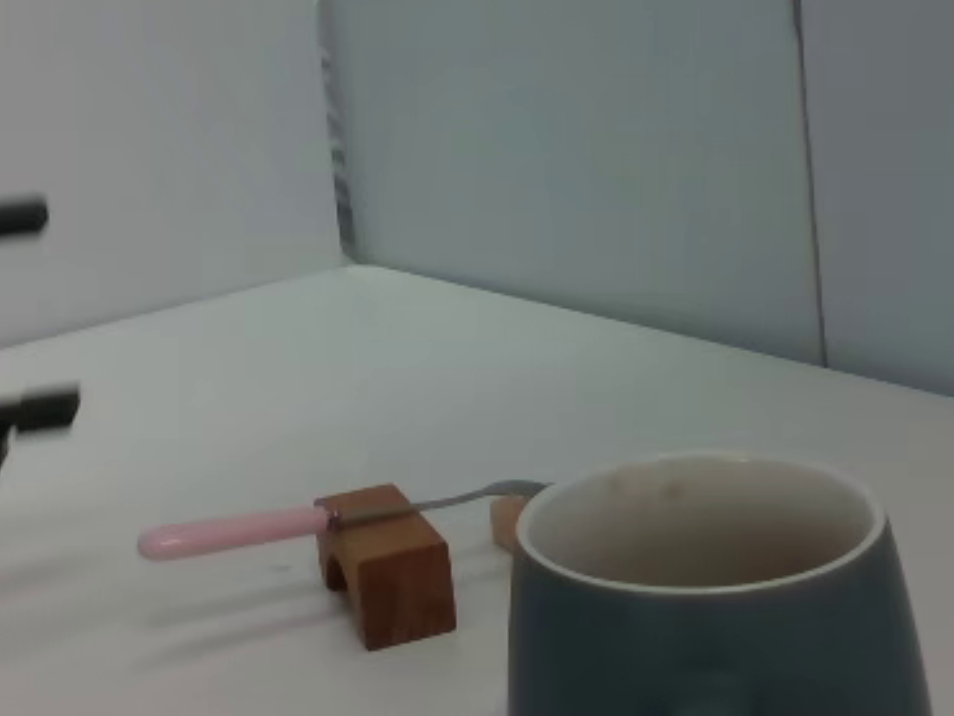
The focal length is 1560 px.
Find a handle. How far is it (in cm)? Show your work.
Position in the image: (291, 522)
Endpoints: (138, 547), (331, 520)
Span in pixels = sqrt((331 - 138)**2 + (547 - 520)**2) = 195 px
True span ~ 6.3 cm
Distance = focal length * true span / span in pixels = 1560 * 6.3 / 195 = 50.4 cm
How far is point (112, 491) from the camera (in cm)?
66.0
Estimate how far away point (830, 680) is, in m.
0.298
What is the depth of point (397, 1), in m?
0.975
